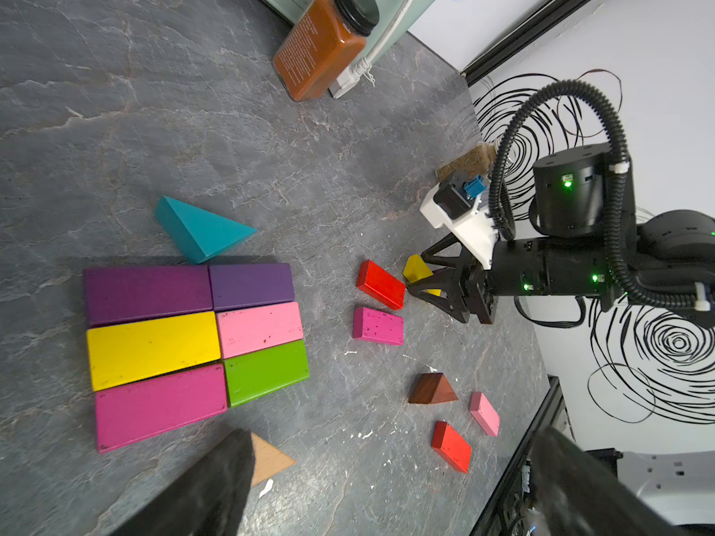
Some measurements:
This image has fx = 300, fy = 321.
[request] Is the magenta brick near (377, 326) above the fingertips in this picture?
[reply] Yes.
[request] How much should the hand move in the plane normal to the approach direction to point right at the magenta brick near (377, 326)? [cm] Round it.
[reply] Left by 1 centimeter, then down by 10 centimeters.
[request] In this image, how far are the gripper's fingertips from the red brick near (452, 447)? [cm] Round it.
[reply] About 30 centimeters.
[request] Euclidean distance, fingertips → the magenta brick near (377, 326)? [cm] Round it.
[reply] About 21 centimeters.
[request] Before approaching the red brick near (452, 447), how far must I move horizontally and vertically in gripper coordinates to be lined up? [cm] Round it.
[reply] It's 7 centimeters right and 24 centimeters down.
